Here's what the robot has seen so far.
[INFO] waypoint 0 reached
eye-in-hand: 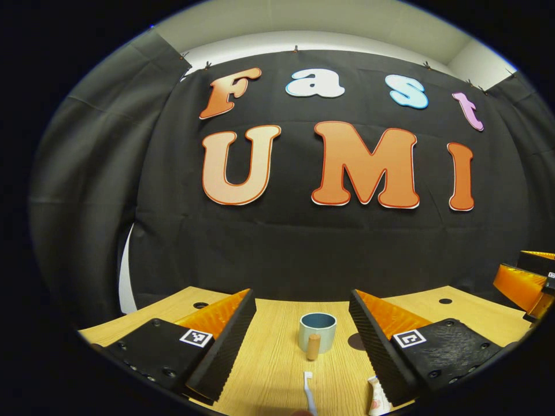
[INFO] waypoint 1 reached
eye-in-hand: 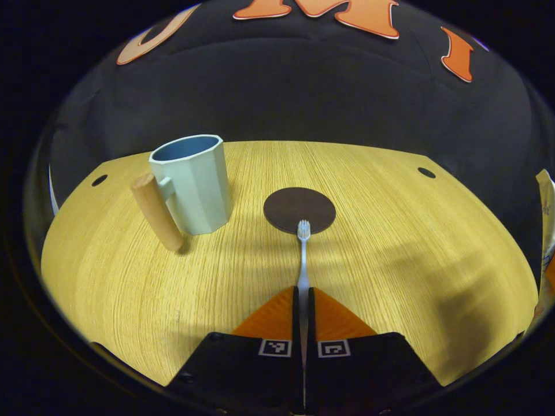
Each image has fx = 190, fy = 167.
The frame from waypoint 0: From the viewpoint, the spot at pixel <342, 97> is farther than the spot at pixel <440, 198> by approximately 3.9 inches.
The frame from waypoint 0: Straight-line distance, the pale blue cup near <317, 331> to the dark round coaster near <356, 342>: 6.2 inches.
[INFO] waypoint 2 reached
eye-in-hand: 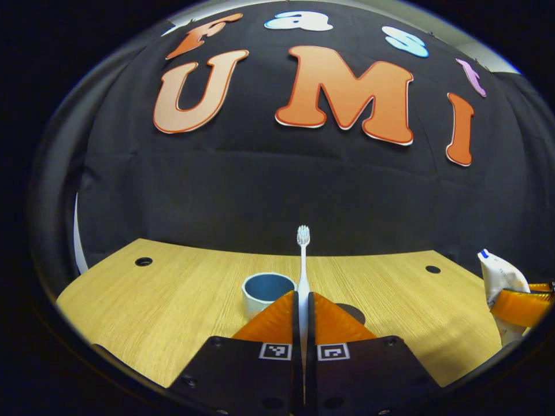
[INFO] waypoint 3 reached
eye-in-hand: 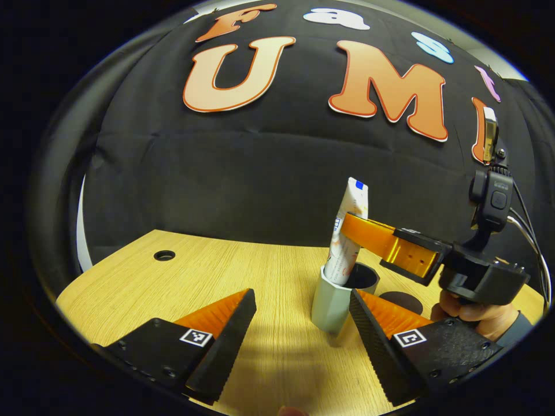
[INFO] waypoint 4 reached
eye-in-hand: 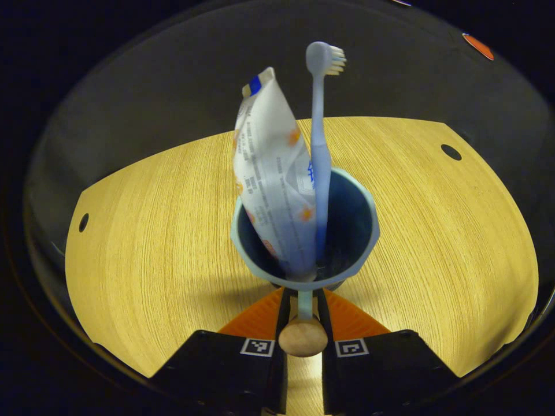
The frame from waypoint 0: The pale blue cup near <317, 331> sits 10.9 inches from the camera.
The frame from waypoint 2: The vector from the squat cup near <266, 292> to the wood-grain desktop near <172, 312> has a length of 7.9 inches.
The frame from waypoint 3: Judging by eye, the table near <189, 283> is 11.8 inches from the camera.
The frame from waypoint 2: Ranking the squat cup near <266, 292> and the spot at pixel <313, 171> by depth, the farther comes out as the spot at pixel <313, 171>.
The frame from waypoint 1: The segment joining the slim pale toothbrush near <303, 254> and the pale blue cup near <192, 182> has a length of 5.3 inches.
